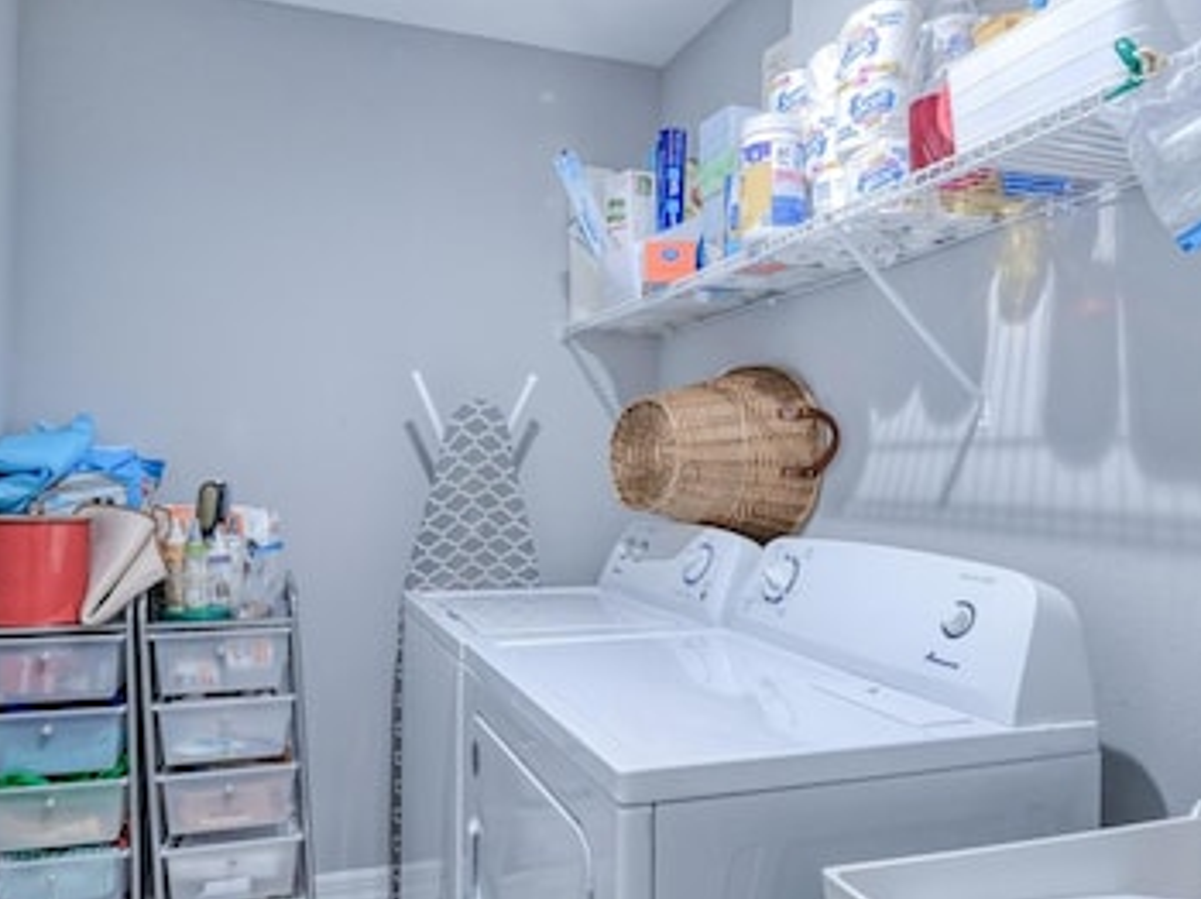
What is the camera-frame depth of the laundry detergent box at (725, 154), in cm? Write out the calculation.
Opposite edges: (743, 104), (704, 202)
Actual span across the line of sight ≈ 23.8 cm
Apparent span = sqrt((743 - 704)^2 + (202 - 104)^2) = 105 px
Focal length ≈ 900 px
Distance = focal length * actual span / apparent span = 900 * 23.8 / 105 = 204.0 cm
